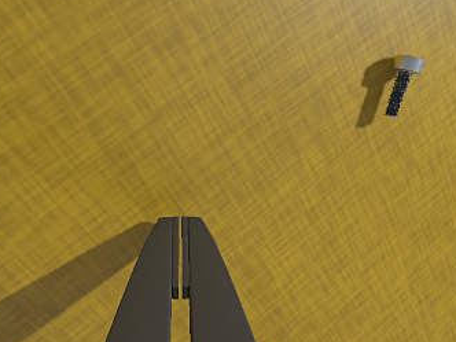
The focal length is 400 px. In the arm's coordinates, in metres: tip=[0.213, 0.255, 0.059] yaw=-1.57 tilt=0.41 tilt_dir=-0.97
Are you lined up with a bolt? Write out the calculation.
Bolt: at (401, 78)
Spot straight below the gripper: (175, 215)
Gap right in the picture ~ 0.093 m
Gap up in the picture ~ 0.048 m
Picture right, in the arm's axes = (cos(yaw), sin(yaw)) = (cos(-1.57), sin(-1.57)) = (0.001, -1.000)
Picture up, in the arm's axes = (-sin(yaw), cos(yaw)) = (1.000, 0.001)
Move = gap right * picture right + gap up * picture up = 0.093 * (0.001, -1.000) + 0.048 * (1.000, 0.001) = (0.048, -0.093) m
New position = tip + move = (0.213, 0.255) + (0.048, -0.093) = (0.261, 0.162) m
Distance to move = sqrt(0.048**2 + (-0.093)**2) = 0.105 m
Lined up (within 0.02 m)? 0.105 >= 0.02, so no
